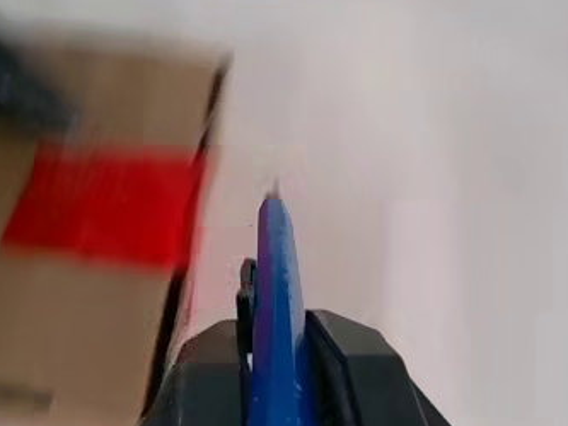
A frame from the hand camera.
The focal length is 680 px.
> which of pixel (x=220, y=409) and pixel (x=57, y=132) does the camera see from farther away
pixel (x=57, y=132)
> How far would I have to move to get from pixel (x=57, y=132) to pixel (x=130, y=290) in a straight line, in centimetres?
Roughly 7.2 centimeters.
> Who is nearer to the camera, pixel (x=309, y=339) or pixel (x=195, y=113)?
Pixel (x=309, y=339), I think.
